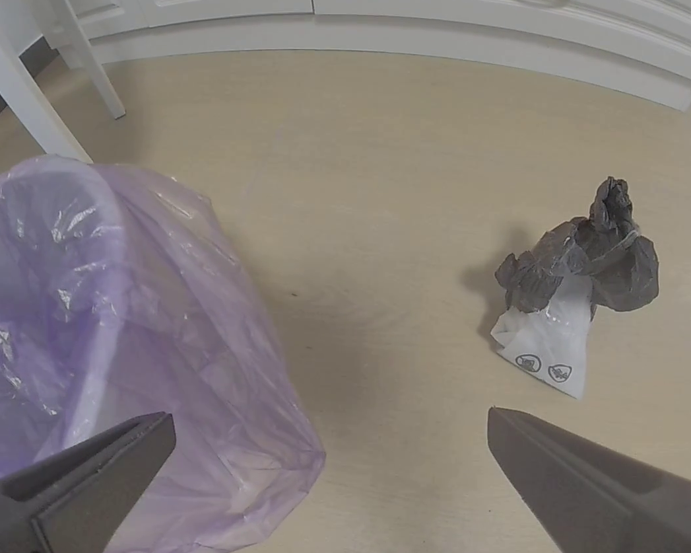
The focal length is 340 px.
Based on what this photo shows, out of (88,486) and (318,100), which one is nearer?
(88,486)

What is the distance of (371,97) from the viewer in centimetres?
52.8

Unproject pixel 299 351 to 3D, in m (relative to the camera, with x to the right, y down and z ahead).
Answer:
(-0.046, 0.076, 0.343)

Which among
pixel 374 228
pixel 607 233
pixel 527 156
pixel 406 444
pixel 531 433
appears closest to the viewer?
pixel 531 433

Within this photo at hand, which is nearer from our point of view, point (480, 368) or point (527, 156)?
point (480, 368)

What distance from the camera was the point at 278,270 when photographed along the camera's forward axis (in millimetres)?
387

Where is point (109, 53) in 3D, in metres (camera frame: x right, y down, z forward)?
(-0.618, -0.577, 0.661)

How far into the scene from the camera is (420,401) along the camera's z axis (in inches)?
12.43

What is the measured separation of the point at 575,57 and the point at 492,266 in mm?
488

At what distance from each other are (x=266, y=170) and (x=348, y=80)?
25.0 cm

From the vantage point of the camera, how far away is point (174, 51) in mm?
654

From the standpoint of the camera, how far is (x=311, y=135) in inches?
19.38

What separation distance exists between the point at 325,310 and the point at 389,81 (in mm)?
433

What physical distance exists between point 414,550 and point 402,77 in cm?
66.5

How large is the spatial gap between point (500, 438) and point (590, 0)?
2.232ft

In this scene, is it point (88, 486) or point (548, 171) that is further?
point (548, 171)

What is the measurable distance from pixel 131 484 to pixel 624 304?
0.282 m

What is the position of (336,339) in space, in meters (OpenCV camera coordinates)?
(-0.009, 0.064, 0.348)

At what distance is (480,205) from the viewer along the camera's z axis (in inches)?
16.35

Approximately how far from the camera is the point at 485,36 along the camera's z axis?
1.697 feet

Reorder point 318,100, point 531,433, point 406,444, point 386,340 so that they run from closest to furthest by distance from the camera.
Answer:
1. point 531,433
2. point 406,444
3. point 386,340
4. point 318,100

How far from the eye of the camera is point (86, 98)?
24.45 inches

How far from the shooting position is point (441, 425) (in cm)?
30.4
